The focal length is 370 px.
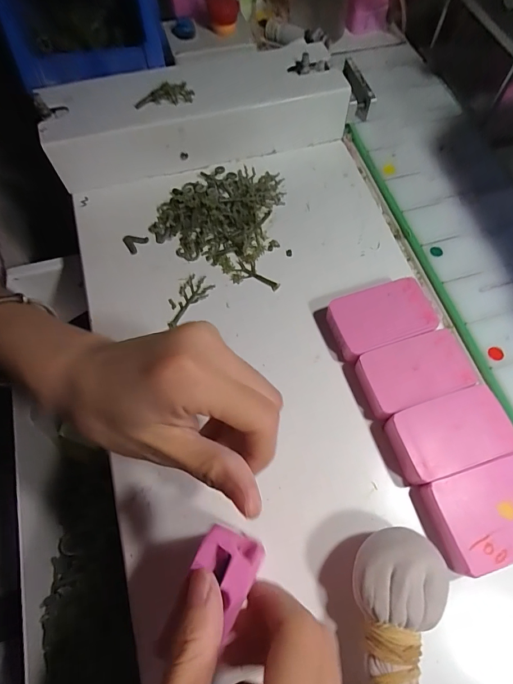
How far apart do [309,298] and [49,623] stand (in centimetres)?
29.4

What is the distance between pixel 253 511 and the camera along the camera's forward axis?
0.132m

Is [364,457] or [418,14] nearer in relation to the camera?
[364,457]

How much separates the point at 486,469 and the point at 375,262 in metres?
0.177

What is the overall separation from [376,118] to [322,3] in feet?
0.577

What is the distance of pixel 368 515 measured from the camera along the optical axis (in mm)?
216

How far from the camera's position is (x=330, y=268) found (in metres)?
0.304

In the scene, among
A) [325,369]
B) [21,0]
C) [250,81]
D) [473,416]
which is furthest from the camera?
[21,0]

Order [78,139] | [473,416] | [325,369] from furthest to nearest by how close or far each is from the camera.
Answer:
1. [78,139]
2. [325,369]
3. [473,416]

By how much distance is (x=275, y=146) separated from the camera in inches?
14.20

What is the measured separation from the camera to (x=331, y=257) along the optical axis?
31.0 cm

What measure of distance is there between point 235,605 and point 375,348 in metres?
0.174

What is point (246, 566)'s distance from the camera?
5.84 inches

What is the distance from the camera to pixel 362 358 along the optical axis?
247mm

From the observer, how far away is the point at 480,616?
622mm

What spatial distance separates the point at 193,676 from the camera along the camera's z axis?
11.5 centimetres

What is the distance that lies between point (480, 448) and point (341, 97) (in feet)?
1.002

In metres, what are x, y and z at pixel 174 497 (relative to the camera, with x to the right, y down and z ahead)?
(-0.050, 0.098, 0.225)

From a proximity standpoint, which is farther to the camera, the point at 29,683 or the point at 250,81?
the point at 250,81

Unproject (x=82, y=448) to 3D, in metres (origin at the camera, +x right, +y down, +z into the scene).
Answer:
(-0.162, 0.103, 0.350)

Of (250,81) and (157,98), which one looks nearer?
(157,98)

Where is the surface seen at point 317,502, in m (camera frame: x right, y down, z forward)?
(0.039, 0.102, 0.221)

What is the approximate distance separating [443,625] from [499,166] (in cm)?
77.8
